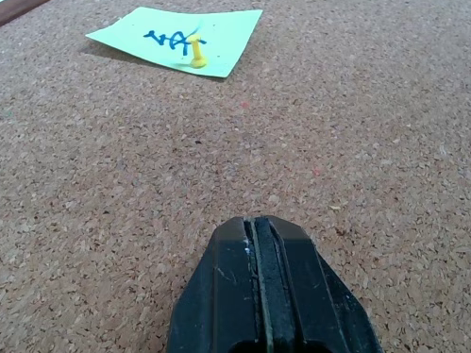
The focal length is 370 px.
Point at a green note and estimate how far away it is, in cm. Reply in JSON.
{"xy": [154, 34], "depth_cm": 18.8}
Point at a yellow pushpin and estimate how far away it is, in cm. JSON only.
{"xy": [199, 61], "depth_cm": 17.2}
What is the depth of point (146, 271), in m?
0.102
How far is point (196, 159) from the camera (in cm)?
13.1
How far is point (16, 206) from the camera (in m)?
0.116
